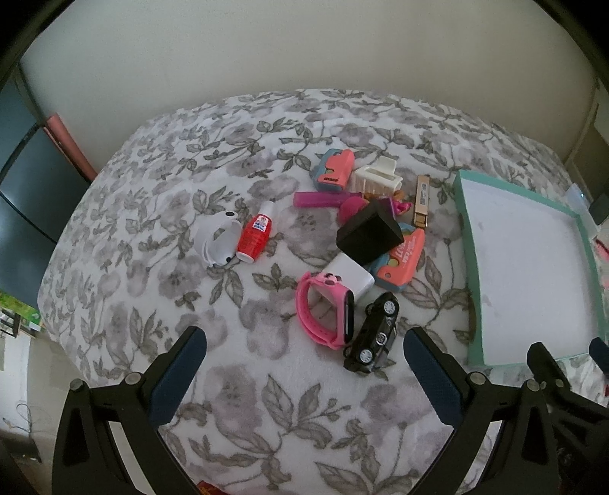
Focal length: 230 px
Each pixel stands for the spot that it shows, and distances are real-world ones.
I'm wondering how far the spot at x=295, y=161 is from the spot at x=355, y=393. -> Approximately 0.301 metres
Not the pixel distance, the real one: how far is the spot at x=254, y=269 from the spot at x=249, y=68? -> Approximately 0.541 metres
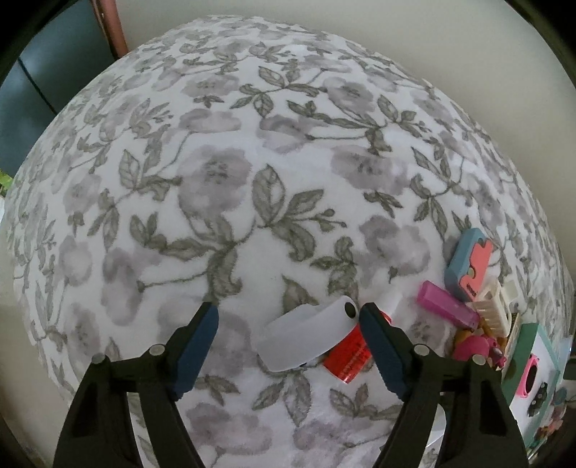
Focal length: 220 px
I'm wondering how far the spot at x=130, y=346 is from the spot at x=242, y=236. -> Approximately 0.129 metres
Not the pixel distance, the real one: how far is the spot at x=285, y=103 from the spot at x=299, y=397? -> Approximately 0.268 metres
